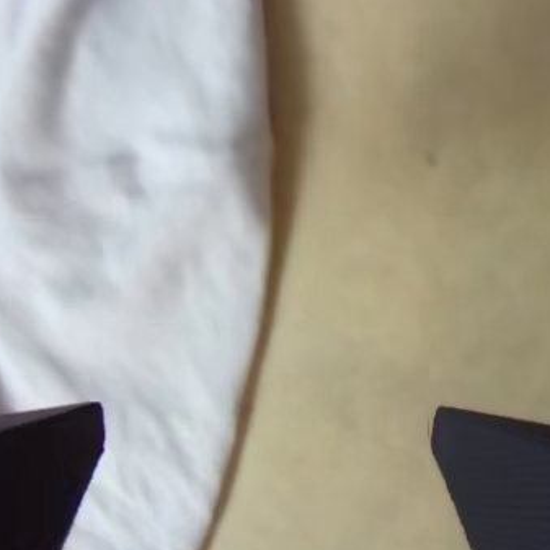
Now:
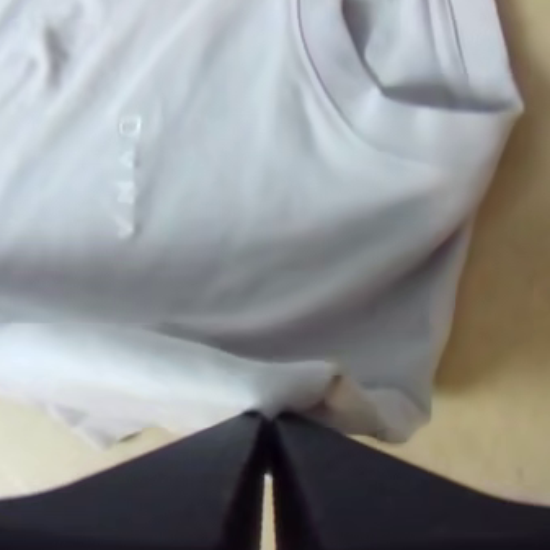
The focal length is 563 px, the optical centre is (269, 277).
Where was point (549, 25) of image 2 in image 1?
out of view
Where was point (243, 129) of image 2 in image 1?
out of view
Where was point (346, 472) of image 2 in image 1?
on the gripper
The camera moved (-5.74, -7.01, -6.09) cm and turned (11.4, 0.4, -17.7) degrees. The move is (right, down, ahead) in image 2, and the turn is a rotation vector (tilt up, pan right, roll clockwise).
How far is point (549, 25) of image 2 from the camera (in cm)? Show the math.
In image 1: out of view, so can't triangulate
Depth ≈ 19.0 cm
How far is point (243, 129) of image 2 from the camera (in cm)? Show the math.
In image 1: out of view, so can't triangulate
Depth ≈ 22.2 cm
